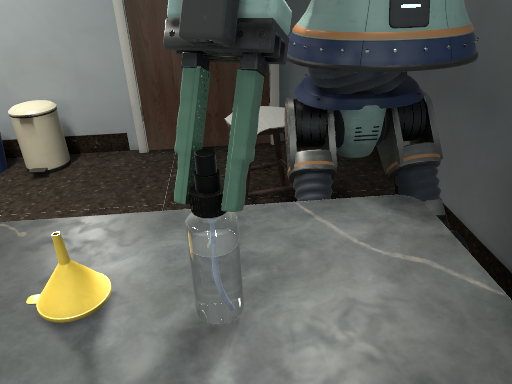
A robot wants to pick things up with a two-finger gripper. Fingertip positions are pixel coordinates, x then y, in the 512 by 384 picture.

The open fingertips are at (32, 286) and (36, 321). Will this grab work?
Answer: No

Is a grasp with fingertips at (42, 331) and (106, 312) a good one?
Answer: No

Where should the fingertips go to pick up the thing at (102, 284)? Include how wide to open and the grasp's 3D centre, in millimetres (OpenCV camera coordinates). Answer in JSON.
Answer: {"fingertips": [[34, 273], [95, 258]], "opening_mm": 48, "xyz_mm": [-163, 64, 355]}

